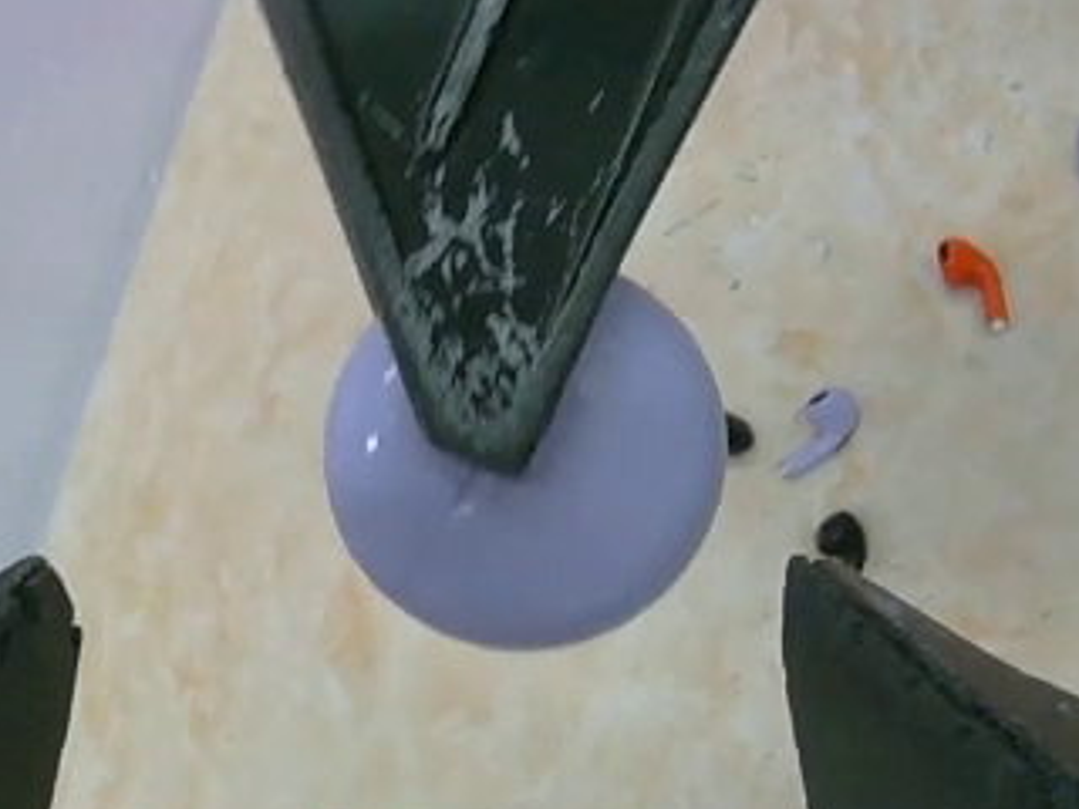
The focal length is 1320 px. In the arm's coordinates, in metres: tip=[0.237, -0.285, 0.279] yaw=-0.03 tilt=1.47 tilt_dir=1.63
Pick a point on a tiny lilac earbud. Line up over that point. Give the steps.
Tiny lilac earbud: pixel (834, 416)
Going straight down, the gripper lands at: (472, 616)
Offset right in the image ≈ -0.049 m, after correcting for the viewing angle (in raw pixels, the point is right of the landing spot)
Offset up in the image ≈ 0.161 m
Image right, in the arm's axes = (cos(yaw), sin(yaw)) = (cos(-0.03), sin(-0.03)) = (1.000, -0.030)
Image up, in the arm's axes = (-sin(yaw), cos(yaw)) = (0.030, 1.000)
Move = offset right × image right + offset up × image up = -0.049 × (1.000, -0.030) + 0.161 × (0.030, 1.000) = (-0.044, 0.162) m
Goal = tip + move = (0.237, -0.285) + (-0.044, 0.162) = (0.193, -0.123) m
Length of the move = √((-0.044)² + 0.162²) = 0.168 m
Lined up before the move (within 0.02 m)? 0.168 ≥ 0.02, so no
